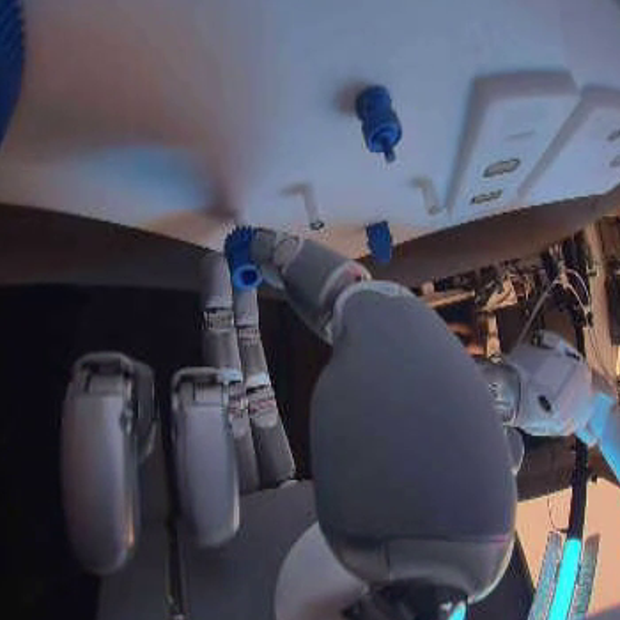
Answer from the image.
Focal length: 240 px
Operator: Range to the spot at (468,174)?
Robot: About 11.7 centimetres
Operator: Would you say the spot at (339,192) lies more than 20 centimetres from where the camera is? Return a boolean.
Robot: False
Operator: How far off is the spot at (459,158) from whoever took this picture?
Robot: About 11.2 centimetres
Operator: How far does the camera sit from the spot at (241,108)?
Robot: About 6.9 centimetres
